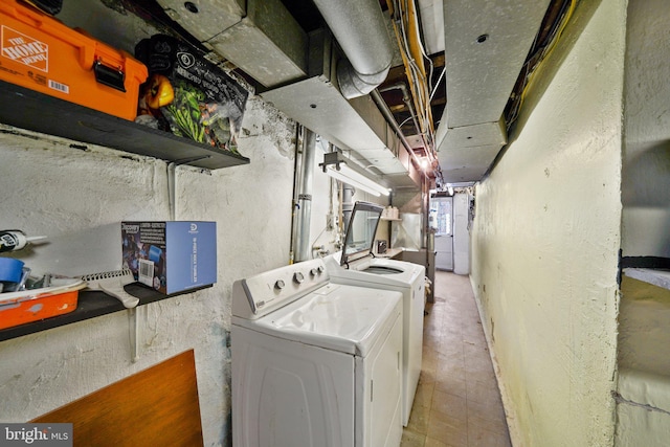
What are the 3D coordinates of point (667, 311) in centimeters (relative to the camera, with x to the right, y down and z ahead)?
(87, 23, 60)

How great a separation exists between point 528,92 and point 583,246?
4.22 ft

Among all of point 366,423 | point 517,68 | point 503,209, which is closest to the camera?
point 366,423

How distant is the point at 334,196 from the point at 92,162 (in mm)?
1965

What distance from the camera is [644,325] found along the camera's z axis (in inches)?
24.2

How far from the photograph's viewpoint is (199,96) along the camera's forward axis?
907 mm

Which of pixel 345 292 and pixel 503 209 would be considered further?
pixel 503 209

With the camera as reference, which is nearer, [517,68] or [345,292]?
[517,68]

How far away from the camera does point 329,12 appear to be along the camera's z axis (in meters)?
0.84

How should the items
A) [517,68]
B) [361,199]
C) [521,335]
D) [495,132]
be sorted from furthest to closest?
[361,199], [495,132], [521,335], [517,68]

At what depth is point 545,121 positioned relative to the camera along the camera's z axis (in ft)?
3.95

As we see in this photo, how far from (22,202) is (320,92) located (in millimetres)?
1297

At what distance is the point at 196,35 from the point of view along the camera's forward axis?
3.03ft

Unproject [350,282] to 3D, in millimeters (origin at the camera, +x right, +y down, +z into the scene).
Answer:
(118, 457, 1785)

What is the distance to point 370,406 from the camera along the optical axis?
3.23ft

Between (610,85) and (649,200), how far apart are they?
347mm

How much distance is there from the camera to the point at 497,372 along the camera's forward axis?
225 centimetres

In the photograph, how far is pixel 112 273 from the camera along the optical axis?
945 millimetres

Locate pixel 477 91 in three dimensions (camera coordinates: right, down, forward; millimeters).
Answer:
(832, -768, 1335)

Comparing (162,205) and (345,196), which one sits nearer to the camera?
(162,205)

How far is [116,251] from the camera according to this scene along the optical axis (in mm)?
967

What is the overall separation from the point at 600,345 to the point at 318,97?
5.22 feet

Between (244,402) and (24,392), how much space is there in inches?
31.7
